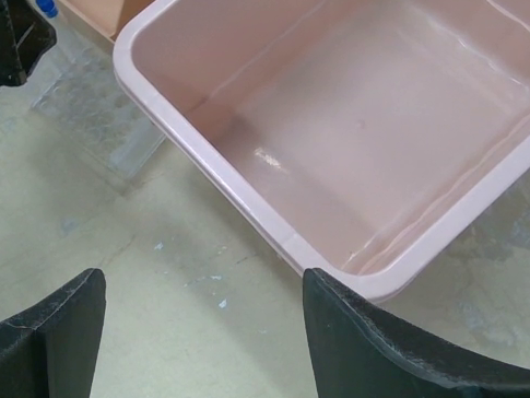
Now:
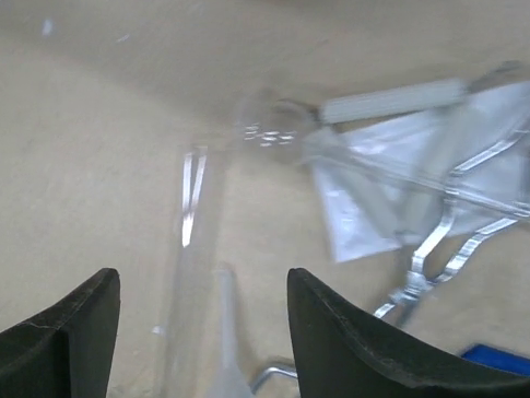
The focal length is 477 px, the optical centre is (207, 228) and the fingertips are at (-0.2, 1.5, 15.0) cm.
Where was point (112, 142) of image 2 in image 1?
[224, 384]
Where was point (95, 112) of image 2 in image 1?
[224, 361]
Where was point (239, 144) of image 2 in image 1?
out of view
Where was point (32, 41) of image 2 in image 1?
[210, 305]
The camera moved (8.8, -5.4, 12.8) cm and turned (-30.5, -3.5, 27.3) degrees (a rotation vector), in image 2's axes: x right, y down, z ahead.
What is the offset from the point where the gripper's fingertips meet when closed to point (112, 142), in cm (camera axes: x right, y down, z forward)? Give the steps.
In image 1: (224, 384)
Lens distortion: small
With the camera's turn undone = (224, 384) rotated by (30.5, 3.5, -27.3) degrees = (261, 101)
Parallax in x = 261 - 112 = 149 px
Pixels from centre = 261 - 207 = 54 px
Depth = (focal length * move right - pixels from centre * move ahead) / parallax = (477 * 8.8 - 54 * 12.8) / 149 = (4197.6 - 691.2) / 149 = 3506.4 / 149 = 23.5 cm
Right of the camera = (x - centre x) * depth / focal length = (112 - 207) * 23.5 / 477 = -4.7 cm
Down from the camera = (y - centre y) * depth / focal length = (142 - 228) * 23.5 / 477 = -4.2 cm
Offset = (right, down, depth) - fingertips = (-4.7, -4.2, 23.5) - (-0.2, 1.5, 15.0) = (-4.5, -5.7, 8.5) cm
Between the fingers? no
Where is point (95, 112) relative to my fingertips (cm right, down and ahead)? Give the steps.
In image 1: (224, 361)
Lens distortion: small
With the camera's turn undone = (224, 361) rotated by (30.5, 3.5, -27.3) degrees = (252, 80)
Parallax in x = 252 - 95 = 157 px
Pixels from centre = 252 - 207 = 45 px
Depth = (focal length * move right - pixels from centre * move ahead) / parallax = (477 * 8.8 - 45 * 12.8) / 157 = (4197.6 - 576) / 157 = 3621.6 / 157 = 23.1 cm
Right of the camera = (x - centre x) * depth / focal length = (95 - 207) * 23.1 / 477 = -5.4 cm
Down from the camera = (y - centre y) * depth / focal length = (112 - 228) * 23.1 / 477 = -5.6 cm
Offset = (right, down, depth) - fingertips = (-5.4, -5.6, 23.1) - (-0.2, 1.5, 15.0) = (-5.2, -7.1, 8.1) cm
Between the fingers? no
